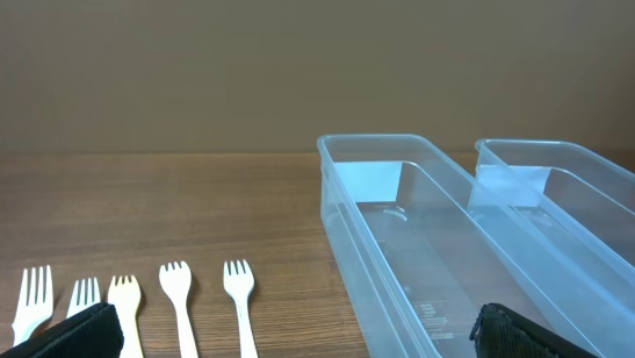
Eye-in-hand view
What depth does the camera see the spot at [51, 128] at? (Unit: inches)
The spot at [51, 128] sits about 22.0 inches away.

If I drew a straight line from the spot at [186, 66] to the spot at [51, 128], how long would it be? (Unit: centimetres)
I'd say 23.3 centimetres.

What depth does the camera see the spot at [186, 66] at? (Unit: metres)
Depth: 0.549 metres.

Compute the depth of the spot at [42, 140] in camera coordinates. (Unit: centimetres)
About 56.6 centimetres.

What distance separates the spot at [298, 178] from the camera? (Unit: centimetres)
It's about 55.8 centimetres away.

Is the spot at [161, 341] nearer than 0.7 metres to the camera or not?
Yes

